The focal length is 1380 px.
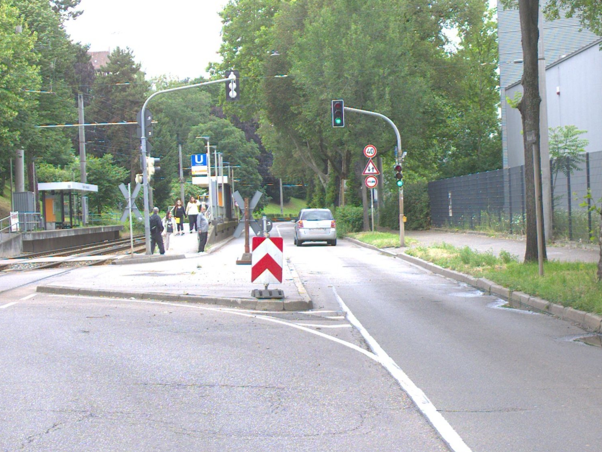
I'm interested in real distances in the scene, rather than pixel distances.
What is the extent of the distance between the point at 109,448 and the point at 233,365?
4.73 m

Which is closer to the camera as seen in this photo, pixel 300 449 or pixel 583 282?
pixel 300 449

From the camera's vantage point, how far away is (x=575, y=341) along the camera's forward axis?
17065 mm

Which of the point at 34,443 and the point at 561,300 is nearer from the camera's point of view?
the point at 34,443

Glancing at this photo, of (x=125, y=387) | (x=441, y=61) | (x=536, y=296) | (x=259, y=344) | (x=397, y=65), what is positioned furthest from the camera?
(x=441, y=61)

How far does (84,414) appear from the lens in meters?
10.4

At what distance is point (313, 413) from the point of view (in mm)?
10494

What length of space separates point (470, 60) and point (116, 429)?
66.1 meters

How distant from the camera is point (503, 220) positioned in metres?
54.9

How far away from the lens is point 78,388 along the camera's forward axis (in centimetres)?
1174

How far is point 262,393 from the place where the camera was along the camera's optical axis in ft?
38.4

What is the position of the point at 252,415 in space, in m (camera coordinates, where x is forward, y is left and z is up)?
(10.33, 0.36, -1.41)

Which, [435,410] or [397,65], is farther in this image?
[397,65]

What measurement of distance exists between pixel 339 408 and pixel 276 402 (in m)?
0.60

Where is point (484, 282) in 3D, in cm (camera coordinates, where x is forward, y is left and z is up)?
(2857, -379, -117)

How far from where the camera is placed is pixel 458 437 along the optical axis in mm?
9490

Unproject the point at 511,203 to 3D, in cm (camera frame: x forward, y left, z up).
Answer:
(5308, -808, 87)

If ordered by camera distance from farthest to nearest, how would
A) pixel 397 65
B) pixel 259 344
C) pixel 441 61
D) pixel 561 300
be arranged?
pixel 441 61, pixel 397 65, pixel 561 300, pixel 259 344

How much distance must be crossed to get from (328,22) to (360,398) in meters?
57.3

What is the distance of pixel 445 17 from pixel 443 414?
6350 cm

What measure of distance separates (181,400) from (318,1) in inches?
2644

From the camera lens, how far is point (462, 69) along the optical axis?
74098 millimetres

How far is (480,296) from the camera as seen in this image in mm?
25580
